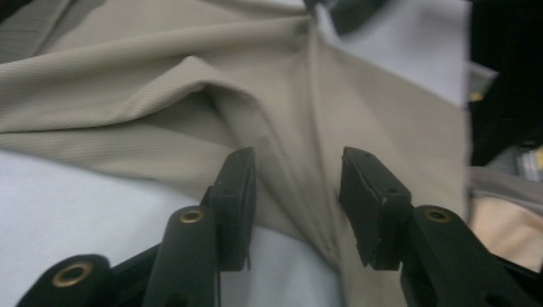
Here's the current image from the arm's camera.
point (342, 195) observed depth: 9.6 centimetres
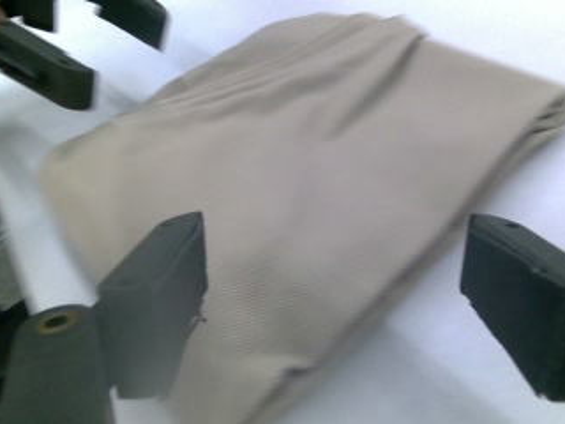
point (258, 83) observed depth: 22.0 centimetres
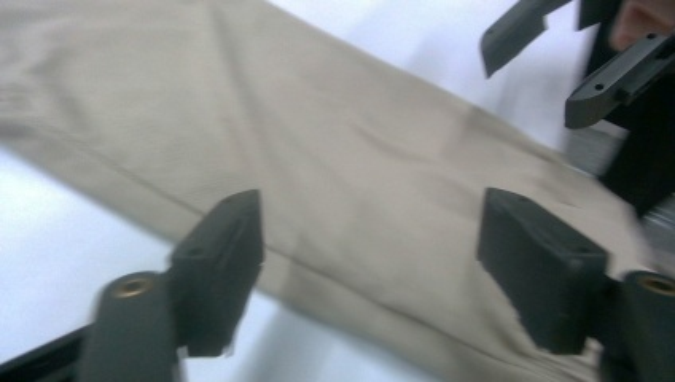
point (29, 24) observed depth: 20.4 centimetres
